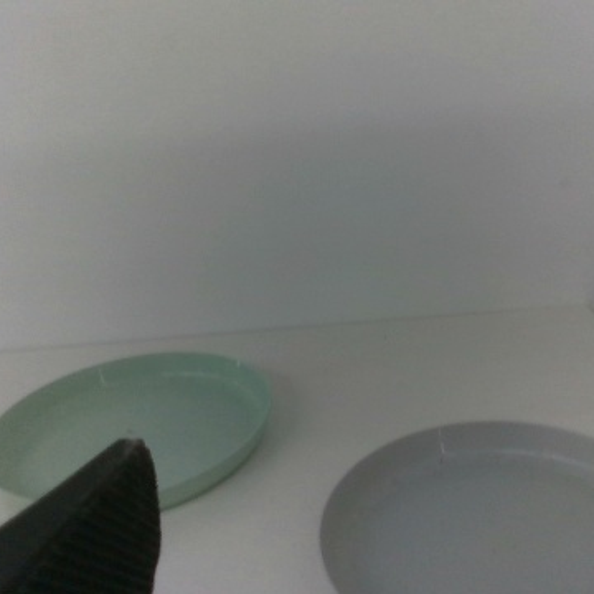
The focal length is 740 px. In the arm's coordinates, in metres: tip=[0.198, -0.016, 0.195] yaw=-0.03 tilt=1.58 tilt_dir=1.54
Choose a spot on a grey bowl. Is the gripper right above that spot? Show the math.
Grey bowl: at (492, 505)
Where the gripper would land: below the image
Error right in the image ≈ 0.061 m
Error up in the image ≈ 0.256 m
Image right, in the arm's axes = (cos(yaw), sin(yaw)) = (cos(-0.03), sin(-0.03)) = (1.000, -0.030)
Image up, in the arm's axes = (-sin(yaw), cos(yaw)) = (0.030, 1.000)
Move = error right × image right + error up × image up = 0.061 × (1.000, -0.030) + 0.256 × (0.030, 1.000) = (0.069, 0.254) m
Target = tip + move = (0.198, -0.016) + (0.069, 0.254) = (0.267, 0.238) m
Length of the move = √(0.069² + 0.254²) = 0.263 m
Lined up (within 0.02 m)? 0.263 ≥ 0.02, so no
